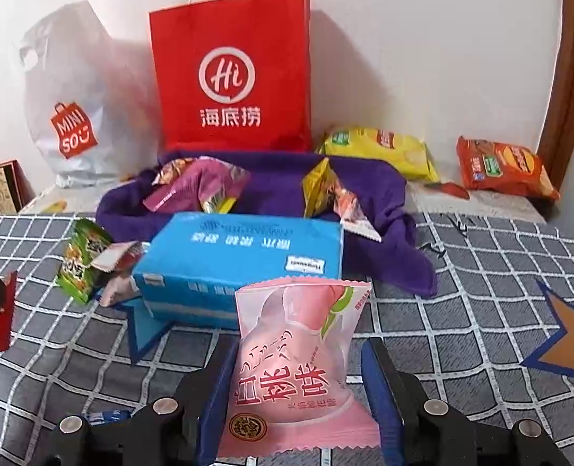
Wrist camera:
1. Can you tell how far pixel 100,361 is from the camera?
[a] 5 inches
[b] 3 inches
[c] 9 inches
[c]
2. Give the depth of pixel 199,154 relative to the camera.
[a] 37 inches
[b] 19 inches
[b]
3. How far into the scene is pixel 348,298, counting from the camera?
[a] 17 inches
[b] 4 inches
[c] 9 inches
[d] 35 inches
[b]
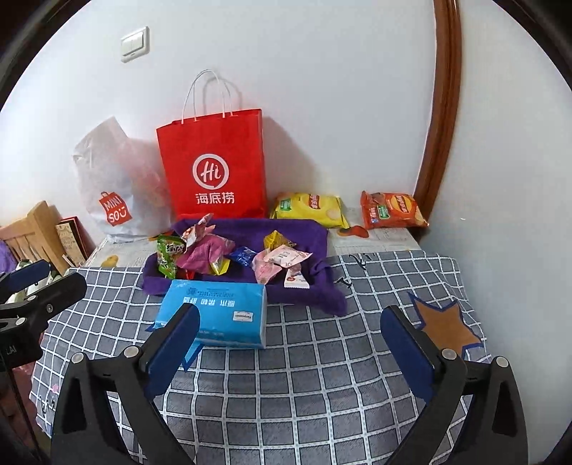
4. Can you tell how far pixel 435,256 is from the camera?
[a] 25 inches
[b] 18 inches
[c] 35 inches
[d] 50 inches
[b]
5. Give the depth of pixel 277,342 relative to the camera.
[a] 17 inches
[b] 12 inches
[b]
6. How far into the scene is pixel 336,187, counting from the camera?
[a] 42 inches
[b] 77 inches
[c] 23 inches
[c]
